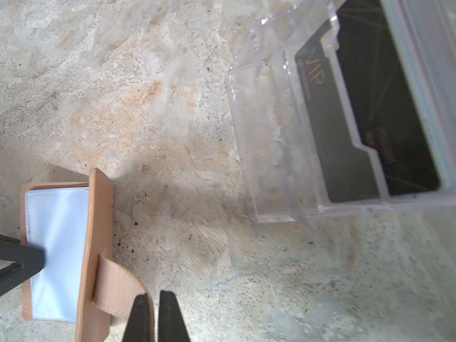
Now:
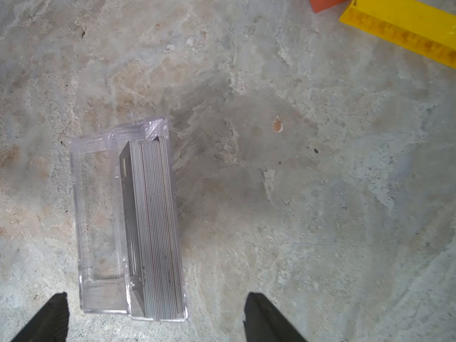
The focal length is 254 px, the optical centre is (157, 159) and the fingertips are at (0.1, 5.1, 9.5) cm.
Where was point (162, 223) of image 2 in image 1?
[445, 62]
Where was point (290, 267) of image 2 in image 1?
out of view
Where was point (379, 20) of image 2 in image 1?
out of view
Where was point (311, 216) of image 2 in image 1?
out of view
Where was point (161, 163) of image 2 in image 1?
out of view
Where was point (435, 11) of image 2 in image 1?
out of view
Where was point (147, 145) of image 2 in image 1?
out of view
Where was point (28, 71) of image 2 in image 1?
[165, 7]
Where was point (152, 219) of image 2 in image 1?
[427, 61]
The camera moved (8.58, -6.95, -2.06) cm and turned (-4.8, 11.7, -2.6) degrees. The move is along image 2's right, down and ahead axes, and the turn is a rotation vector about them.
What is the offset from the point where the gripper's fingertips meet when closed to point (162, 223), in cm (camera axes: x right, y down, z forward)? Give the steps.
Same point in image 1: (445, 62)
Lens distortion: small
Without the rotation = (445, 62) rotated by (4.8, -11.7, 2.6) degrees = (357, 67)
Disparity in x = 357 - 162 = 195 px
Pixels from centre = 357 - 157 = 200 px
Depth = (focal length × move right - pixels from centre × move ahead) / disparity = (254 × 8.58 - 200 × (-2.06)) / 195 = (2179.32 - (-412)) / 195 = 2591.32 / 195 = 13.3 cm
Right of the camera ≈ 0.3 cm
Down from the camera ≈ 3.1 cm
From the fingertips = (right, down, depth) - fingertips = (0.3, 3.1, 13.3) - (0.1, 5.1, 9.5) = (0.2, -2.0, 3.8) cm
If I closed now, would that point be between the fingertips? no
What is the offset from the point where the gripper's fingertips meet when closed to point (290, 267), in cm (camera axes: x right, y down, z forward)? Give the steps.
Same point in image 1: out of view, so can't triangulate
Estimated depth ≈ 18.7 cm
Right of the camera ≈ 9.9 cm
Down from the camera ≈ 7.4 cm
From the fingertips = (right, down, depth) - fingertips = (9.9, 7.4, 18.7) - (0.1, 5.1, 9.5) = (9.8, 2.3, 9.2) cm
If I closed now, would that point be between the fingertips? no
